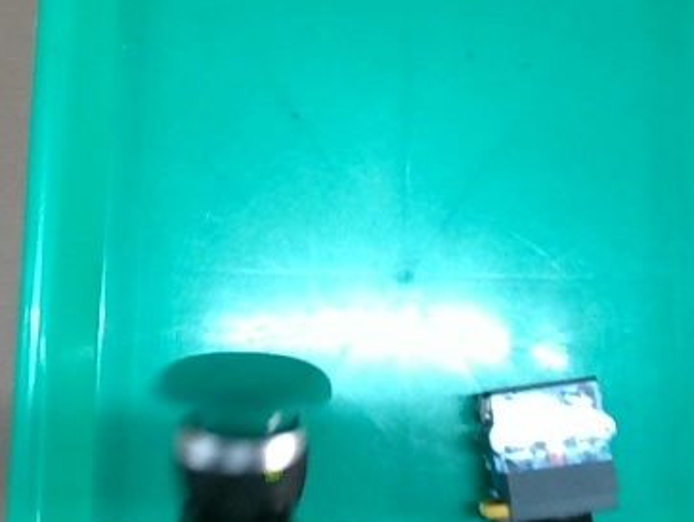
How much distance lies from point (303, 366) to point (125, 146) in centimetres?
10.3

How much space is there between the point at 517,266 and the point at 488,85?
6.6 centimetres

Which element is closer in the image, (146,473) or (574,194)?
(146,473)

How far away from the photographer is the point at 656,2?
0.279m

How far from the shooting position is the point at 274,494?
16.3cm

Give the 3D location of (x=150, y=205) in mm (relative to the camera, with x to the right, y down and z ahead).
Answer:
(-71, -20, 261)

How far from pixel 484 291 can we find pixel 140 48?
5.99 inches

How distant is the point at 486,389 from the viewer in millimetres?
254

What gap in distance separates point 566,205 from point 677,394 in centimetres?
7.4

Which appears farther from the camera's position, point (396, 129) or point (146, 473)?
point (396, 129)

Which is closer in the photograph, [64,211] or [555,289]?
[64,211]

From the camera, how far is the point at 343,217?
0.263 meters

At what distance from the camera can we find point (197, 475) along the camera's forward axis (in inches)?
6.44

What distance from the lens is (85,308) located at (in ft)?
0.805

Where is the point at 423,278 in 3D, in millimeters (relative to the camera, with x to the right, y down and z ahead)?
(26, 6, 260)

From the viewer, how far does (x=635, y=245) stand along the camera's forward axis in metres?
0.264

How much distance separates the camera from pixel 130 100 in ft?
0.878
